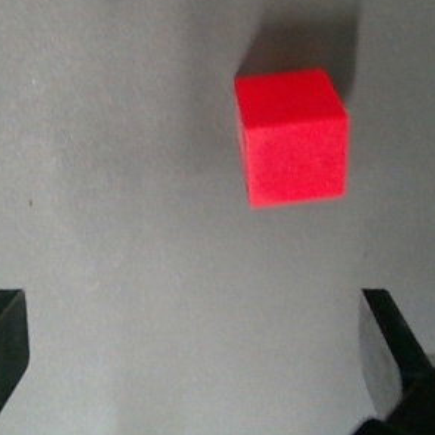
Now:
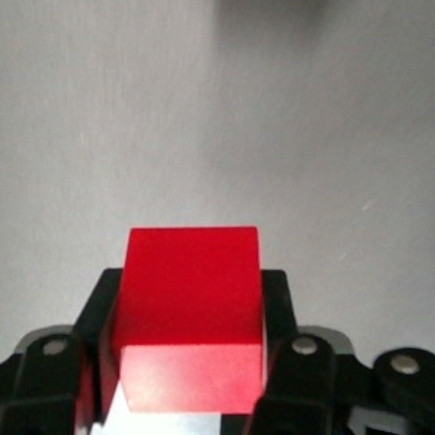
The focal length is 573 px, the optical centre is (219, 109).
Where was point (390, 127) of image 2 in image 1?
[158, 411]
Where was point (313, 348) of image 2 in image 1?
on the gripper
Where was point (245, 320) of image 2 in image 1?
moved
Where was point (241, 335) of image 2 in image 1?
moved
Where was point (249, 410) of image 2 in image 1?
on the gripper
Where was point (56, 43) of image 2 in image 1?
out of view
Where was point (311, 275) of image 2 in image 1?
out of view
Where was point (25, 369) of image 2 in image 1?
on the gripper
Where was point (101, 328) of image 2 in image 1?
on the gripper
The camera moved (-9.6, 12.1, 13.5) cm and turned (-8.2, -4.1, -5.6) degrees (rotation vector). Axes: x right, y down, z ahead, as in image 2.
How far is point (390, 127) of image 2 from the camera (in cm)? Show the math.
Same point in image 1: (158, 411)
Lens distortion: small
With the camera's turn undone = (158, 411) rotated by (8.2, 4.1, 5.6) degrees = (178, 307)
Shift in x = 178 - 390 = -212 px
Pixels from centre = 178 - 219 = -41 px
Depth = (focal length * move right - pixels from centre * move ahead) / shift = (573 * (-9.6) - (-41) * 13.5) / (-212) = (-5500.8 - (-553.5)) / (-212) = -4947.3 / (-212) = 23.3 cm
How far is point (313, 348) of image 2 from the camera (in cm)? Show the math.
Same point in image 1: it moves with the camera, so can't triangulate
Depth ~ 11.5 cm
